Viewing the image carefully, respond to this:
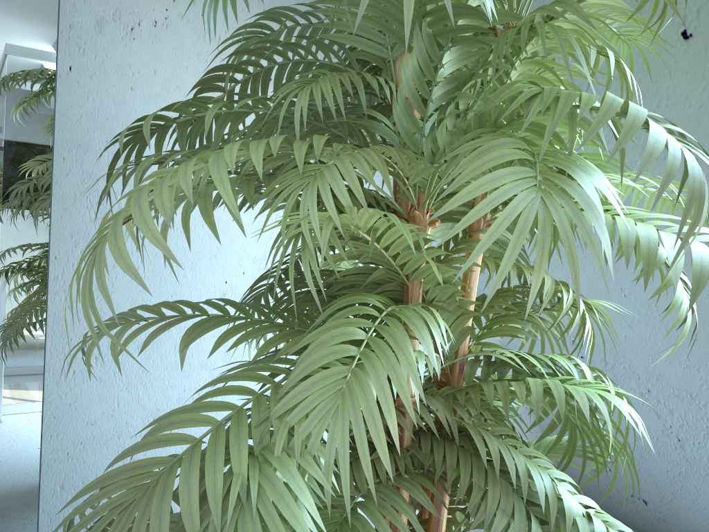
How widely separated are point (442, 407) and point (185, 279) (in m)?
1.15

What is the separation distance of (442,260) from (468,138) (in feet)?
0.91

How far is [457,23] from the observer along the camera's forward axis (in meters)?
0.77

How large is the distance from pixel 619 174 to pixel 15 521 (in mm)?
1666

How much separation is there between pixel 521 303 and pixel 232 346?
1.77 feet

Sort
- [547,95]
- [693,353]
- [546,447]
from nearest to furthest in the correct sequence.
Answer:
[547,95]
[546,447]
[693,353]

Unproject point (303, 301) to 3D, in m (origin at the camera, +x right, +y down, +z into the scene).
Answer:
(-0.08, 0.06, 0.98)

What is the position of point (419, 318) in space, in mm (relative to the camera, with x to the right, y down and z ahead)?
(75, 61, 707)

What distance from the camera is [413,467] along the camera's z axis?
0.87m

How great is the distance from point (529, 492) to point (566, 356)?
5.13 ft

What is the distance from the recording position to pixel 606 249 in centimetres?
49

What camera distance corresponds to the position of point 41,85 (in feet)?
5.15

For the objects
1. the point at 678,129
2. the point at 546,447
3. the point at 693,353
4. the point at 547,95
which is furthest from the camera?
the point at 693,353

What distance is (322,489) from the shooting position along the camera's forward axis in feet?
2.55

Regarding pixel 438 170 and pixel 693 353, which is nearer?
pixel 438 170

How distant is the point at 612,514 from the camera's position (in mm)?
2669

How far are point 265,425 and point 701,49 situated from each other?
1.18 meters

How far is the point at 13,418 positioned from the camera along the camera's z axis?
5.21 feet

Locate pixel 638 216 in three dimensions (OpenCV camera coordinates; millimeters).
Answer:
(315, -55, 682)

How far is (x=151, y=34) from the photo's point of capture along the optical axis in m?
1.69

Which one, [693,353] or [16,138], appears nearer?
[16,138]

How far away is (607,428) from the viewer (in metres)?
2.31

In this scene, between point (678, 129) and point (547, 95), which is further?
point (547, 95)
